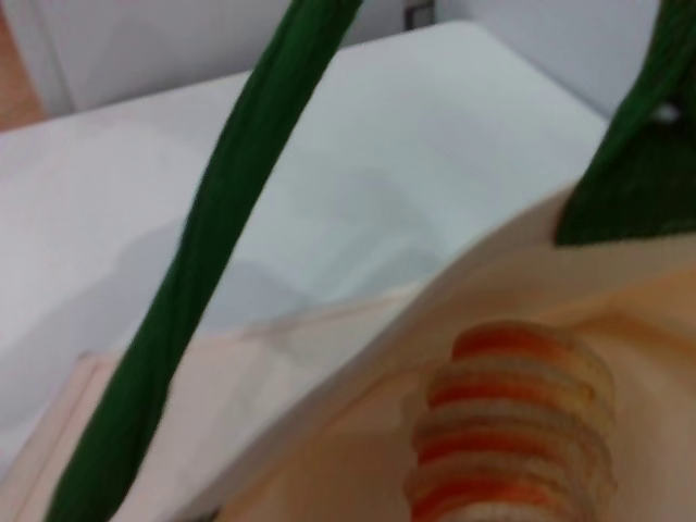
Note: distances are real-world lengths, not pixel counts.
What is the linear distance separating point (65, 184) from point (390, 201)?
0.862ft

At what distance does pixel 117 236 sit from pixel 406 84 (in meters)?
0.303

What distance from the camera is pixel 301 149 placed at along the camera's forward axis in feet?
1.811

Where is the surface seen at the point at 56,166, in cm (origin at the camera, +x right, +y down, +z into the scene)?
(-24.9, -8.0, 55.4)

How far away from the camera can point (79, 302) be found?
1.385 feet

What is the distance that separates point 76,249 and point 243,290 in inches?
5.15

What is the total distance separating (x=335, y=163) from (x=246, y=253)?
0.401ft

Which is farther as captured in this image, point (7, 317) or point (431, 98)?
point (431, 98)

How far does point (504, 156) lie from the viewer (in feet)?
1.683

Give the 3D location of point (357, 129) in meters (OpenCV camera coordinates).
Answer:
(0.002, -0.114, 0.568)

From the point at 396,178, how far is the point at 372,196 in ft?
0.088

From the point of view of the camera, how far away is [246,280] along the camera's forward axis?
43.5 centimetres

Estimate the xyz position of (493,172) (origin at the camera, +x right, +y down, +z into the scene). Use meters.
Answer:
(0.104, -0.068, 0.497)

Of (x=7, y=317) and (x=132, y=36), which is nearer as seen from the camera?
(x=7, y=317)

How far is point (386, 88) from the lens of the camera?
62.0 cm

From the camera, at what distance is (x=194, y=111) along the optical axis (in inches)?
23.80

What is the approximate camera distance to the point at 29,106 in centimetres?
61.9

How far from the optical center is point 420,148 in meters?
0.535

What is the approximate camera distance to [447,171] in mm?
505

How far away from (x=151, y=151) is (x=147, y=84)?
121 mm

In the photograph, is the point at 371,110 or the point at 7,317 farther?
the point at 371,110
